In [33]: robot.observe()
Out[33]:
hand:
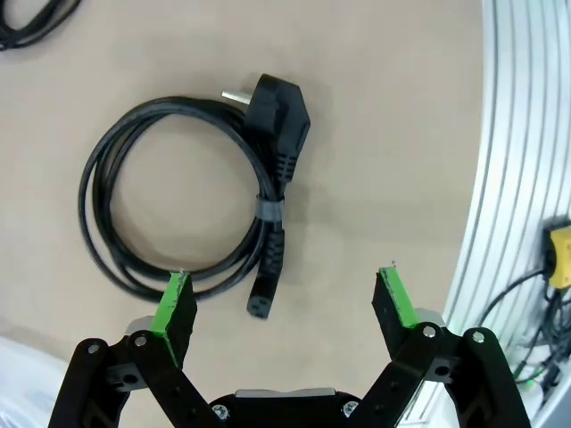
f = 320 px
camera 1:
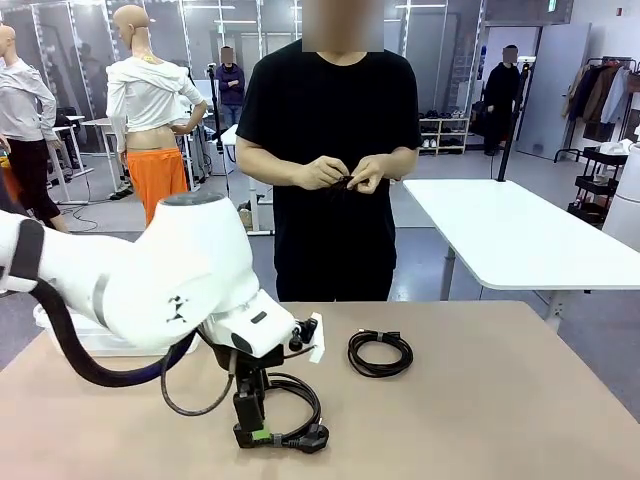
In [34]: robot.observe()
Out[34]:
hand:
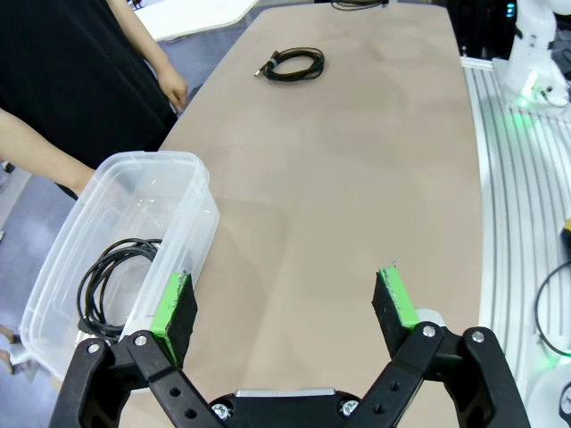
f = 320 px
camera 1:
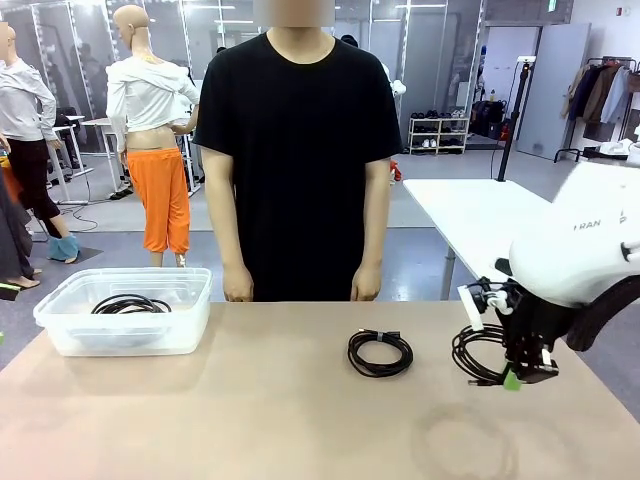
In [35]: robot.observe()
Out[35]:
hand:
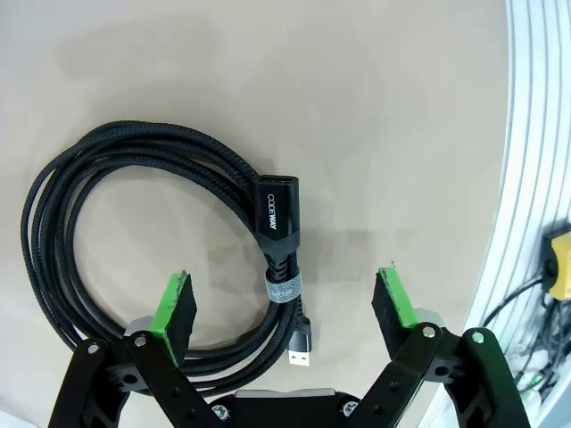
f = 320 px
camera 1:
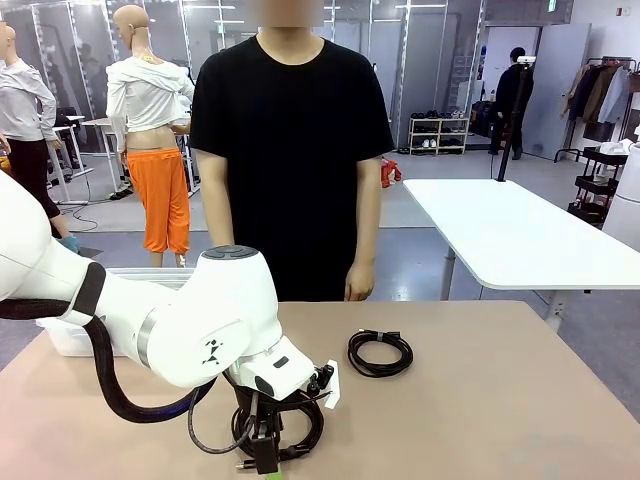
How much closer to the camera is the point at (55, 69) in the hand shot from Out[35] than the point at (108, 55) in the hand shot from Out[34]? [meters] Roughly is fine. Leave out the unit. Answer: 0.47
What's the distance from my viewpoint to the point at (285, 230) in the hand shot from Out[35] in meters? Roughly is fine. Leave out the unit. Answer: 0.13
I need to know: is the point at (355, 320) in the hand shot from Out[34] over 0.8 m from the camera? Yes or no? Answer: no
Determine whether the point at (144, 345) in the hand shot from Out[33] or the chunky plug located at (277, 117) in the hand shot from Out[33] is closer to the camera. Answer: point at (144, 345) in the hand shot from Out[33]
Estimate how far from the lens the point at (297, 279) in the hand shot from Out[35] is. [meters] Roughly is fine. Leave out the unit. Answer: 0.15
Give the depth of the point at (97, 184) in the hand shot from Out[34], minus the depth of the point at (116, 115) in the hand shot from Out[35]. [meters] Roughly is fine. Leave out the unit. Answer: 0.32
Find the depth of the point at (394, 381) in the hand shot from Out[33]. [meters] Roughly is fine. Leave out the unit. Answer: 0.08
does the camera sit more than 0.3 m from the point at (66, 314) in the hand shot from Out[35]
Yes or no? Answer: no
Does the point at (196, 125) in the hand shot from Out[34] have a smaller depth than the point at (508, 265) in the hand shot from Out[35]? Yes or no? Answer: no
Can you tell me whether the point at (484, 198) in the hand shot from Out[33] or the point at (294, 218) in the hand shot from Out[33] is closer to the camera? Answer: point at (294, 218) in the hand shot from Out[33]
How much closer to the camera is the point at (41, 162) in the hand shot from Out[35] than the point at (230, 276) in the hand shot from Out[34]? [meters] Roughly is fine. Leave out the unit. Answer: 0.30
